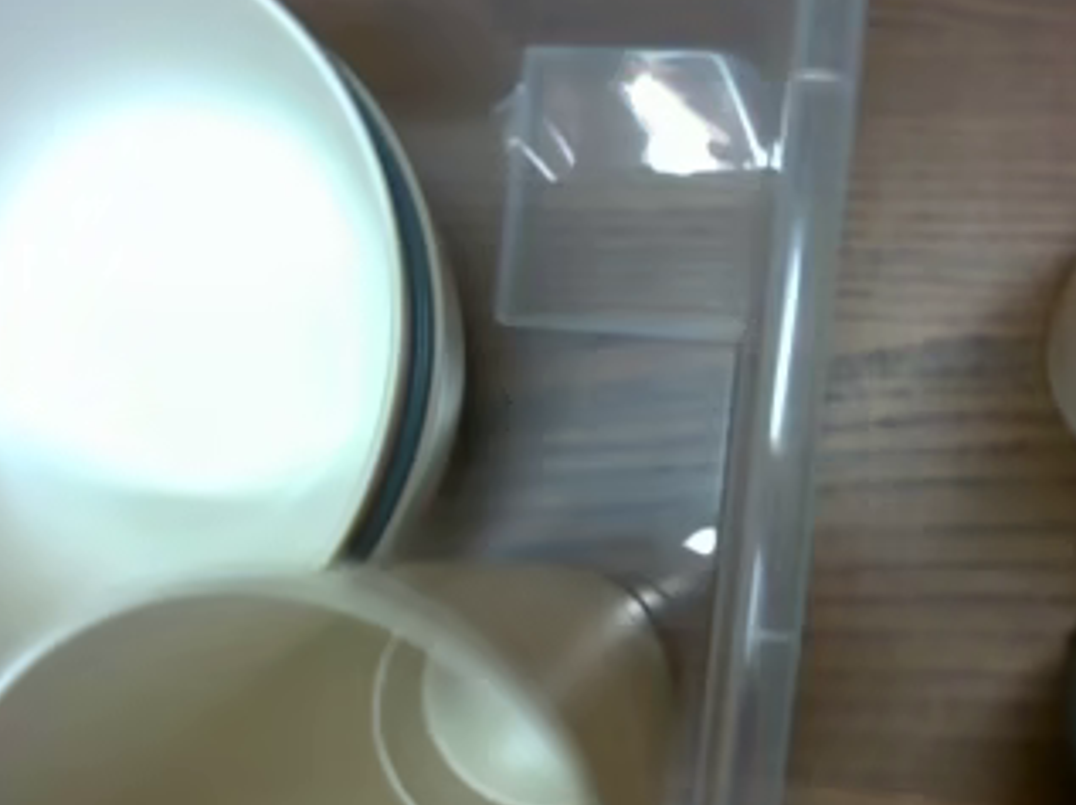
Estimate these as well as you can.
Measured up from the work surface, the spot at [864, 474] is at 0 centimetres.
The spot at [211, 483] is 3 centimetres above the work surface.
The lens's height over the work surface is 29 centimetres.
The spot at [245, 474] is 3 centimetres above the work surface.
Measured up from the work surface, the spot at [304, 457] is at 3 centimetres.
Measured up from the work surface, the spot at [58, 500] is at 5 centimetres.
